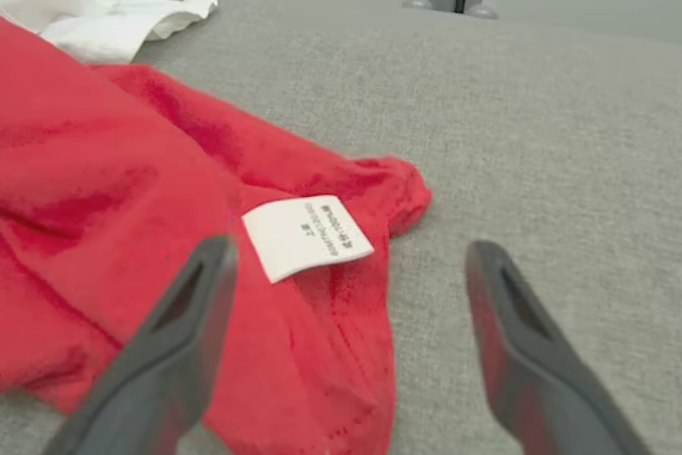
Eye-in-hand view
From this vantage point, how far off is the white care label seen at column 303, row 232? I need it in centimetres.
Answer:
16.3 centimetres
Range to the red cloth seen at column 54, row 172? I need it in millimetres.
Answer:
164 millimetres
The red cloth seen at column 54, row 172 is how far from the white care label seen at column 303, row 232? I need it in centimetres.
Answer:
7.2 centimetres
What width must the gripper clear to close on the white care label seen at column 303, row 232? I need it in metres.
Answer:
0.030 metres
